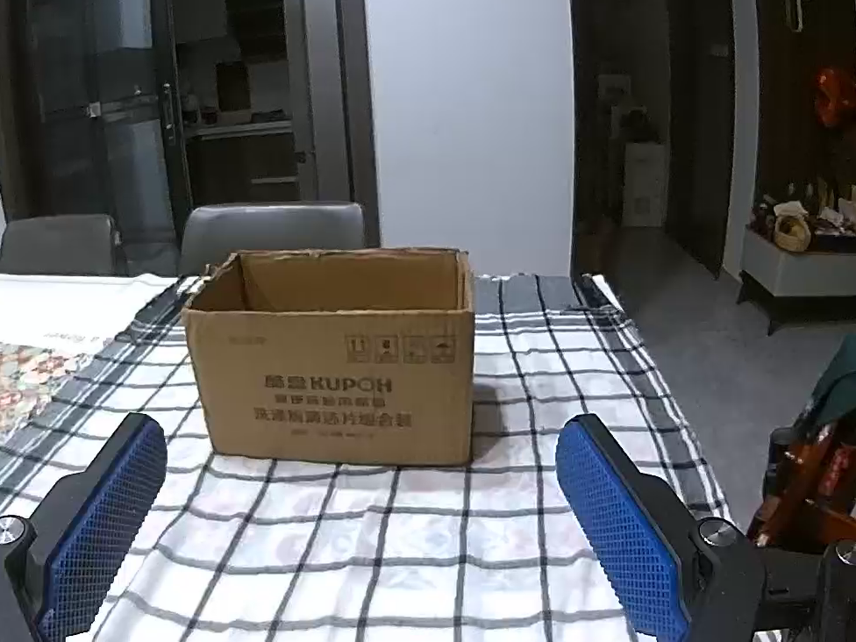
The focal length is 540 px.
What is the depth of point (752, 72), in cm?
193.5
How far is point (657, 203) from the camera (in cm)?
325.8
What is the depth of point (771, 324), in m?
1.88
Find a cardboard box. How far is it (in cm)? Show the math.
Location: (321, 354)
Endpoints: (191, 356), (473, 356)
Span in the image = 473 - 191 = 282 px
Real span ≈ 22.7 cm
Distance = focal length * real span / span in the image = 540 * 22.7 / 282 = 43.5 cm
